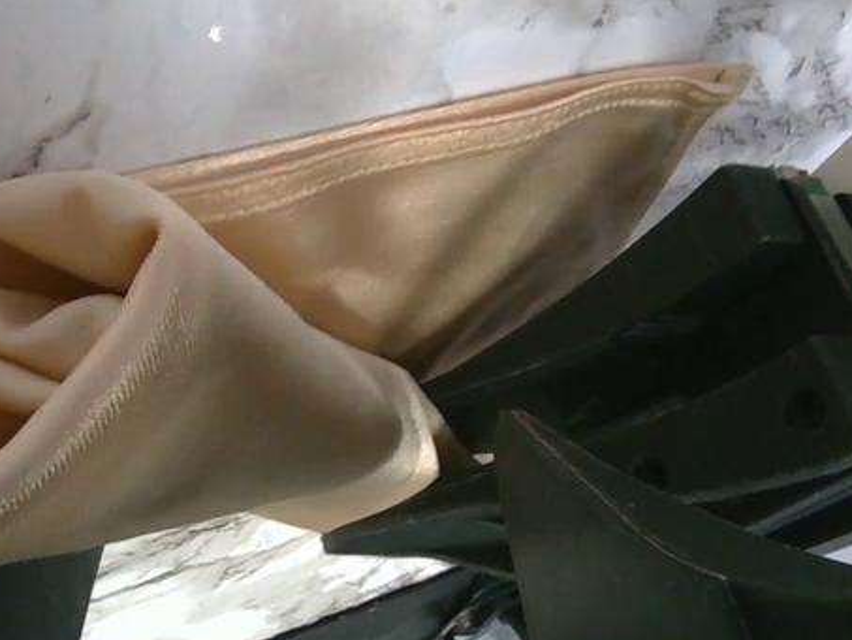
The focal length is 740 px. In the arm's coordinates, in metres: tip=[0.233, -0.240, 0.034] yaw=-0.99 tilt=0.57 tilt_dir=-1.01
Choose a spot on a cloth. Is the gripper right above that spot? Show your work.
Cloth: at (91, 358)
Spot straight below the gripper: (253, 356)
Gap right in the picture ≈ -0.035 m
Gap up in the picture ≈ 0.066 m
Picture right, in the arm's axes = (cos(yaw), sin(yaw)) = (cos(-0.99), sin(-0.99)) = (0.549, -0.836)
Picture up, in the arm's axes = (-sin(yaw), cos(yaw)) = (0.836, 0.549)
Move = gap right × picture right + gap up × picture up = -0.035 × (0.549, -0.836) + 0.066 × (0.836, 0.549) = (0.036, 0.065) m
New position = tip + move = (0.233, -0.240) + (0.036, 0.065) = (0.269, -0.175) m
Length of the move = √(0.036² + 0.065²) = 0.074 m
Lined up (within 0.02 m)? 0.074 ≥ 0.02, so no
